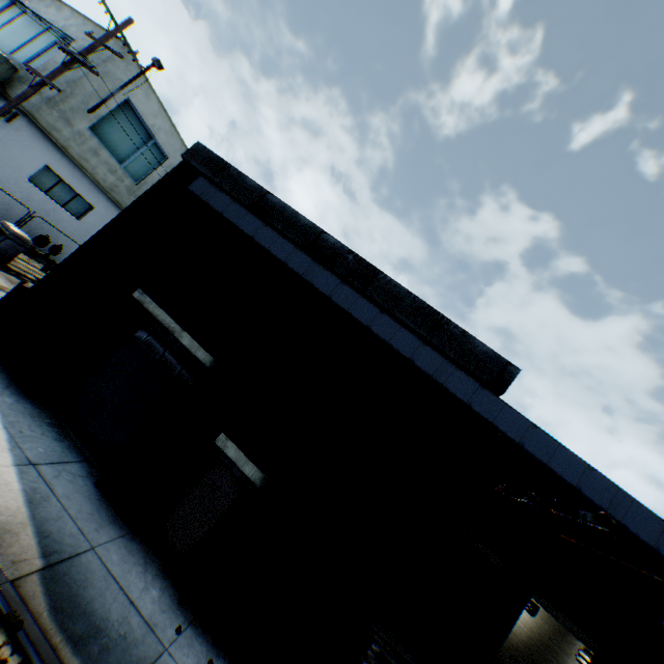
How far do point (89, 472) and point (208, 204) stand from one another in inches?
234

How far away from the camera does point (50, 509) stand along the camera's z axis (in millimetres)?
5289

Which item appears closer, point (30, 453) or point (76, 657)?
point (76, 657)

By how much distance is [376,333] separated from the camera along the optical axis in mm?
5637

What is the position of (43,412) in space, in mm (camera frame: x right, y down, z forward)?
(-6262, 1743, 7195)

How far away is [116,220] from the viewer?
8570mm

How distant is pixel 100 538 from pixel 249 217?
624 centimetres

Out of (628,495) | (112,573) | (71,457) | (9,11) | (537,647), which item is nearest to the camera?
(628,495)

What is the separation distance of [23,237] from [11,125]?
15.1 feet

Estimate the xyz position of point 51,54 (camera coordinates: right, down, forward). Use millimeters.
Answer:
(-12488, -12350, 14773)

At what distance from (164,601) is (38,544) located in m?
2.14

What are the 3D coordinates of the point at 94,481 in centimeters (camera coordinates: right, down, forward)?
(-471, 298, 660)

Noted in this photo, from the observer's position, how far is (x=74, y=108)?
1425cm

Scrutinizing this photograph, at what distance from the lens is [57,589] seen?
4355mm

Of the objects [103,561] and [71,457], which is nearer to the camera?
[103,561]

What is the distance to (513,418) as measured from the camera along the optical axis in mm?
5055

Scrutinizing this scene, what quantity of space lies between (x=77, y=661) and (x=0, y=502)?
8.01ft

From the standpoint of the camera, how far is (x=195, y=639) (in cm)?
530

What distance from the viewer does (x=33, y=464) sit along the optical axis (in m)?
5.81

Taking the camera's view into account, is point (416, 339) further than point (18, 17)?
No

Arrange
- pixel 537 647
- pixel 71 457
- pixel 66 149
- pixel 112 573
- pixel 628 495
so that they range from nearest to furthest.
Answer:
pixel 628 495 → pixel 112 573 → pixel 71 457 → pixel 537 647 → pixel 66 149

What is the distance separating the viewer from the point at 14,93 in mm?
13773

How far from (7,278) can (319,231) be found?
12.2 m
